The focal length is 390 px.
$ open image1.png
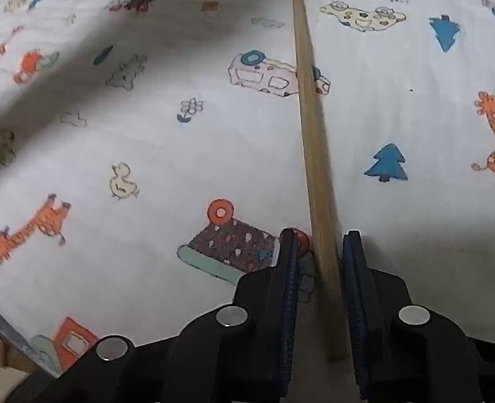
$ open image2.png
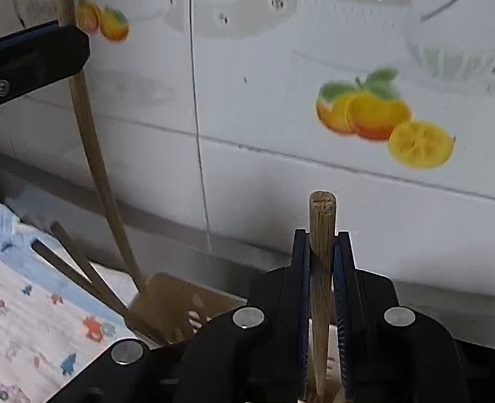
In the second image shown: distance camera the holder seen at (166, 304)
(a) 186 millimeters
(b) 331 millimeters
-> b
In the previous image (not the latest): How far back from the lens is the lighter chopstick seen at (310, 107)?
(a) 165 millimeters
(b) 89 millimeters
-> a
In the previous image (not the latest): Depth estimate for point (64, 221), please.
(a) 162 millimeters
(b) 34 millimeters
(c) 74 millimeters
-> a
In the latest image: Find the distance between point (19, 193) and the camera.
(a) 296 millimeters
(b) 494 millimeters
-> b
